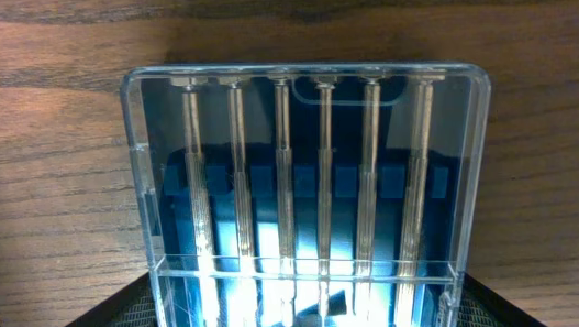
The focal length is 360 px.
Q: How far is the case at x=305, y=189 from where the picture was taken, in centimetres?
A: It's roughly 7.8 centimetres from the lens.
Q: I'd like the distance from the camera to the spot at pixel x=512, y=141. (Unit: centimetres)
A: Around 8.3 centimetres.
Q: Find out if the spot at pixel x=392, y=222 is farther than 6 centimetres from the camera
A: yep
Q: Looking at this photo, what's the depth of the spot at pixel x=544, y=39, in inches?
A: Its depth is about 3.0 inches.
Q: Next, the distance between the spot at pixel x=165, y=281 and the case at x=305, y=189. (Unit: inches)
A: roughly 1.5 inches
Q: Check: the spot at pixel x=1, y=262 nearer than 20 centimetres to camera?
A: yep
